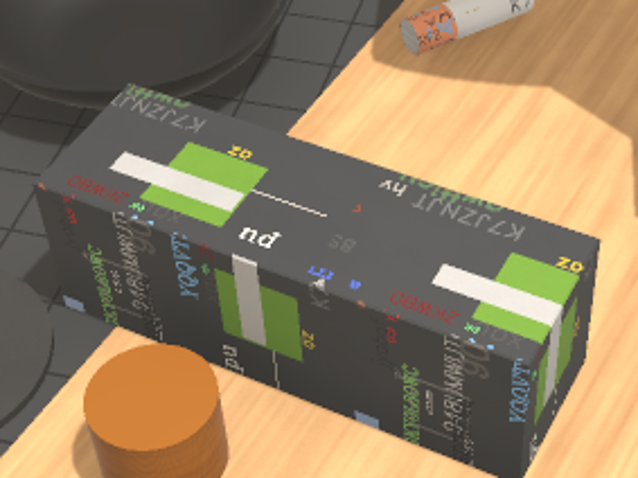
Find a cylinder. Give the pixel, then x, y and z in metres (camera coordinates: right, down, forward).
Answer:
[156,427], at (-0.055, 0.064, 0.490)

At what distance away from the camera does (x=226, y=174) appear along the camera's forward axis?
0.53m

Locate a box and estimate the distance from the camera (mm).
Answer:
[323, 276], 490 mm

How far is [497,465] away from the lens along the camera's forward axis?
50.5cm

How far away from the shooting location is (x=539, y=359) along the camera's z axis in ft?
1.54

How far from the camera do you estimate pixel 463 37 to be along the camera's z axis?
0.69 metres

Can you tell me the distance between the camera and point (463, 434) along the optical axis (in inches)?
19.76

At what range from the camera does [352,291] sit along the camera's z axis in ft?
1.59
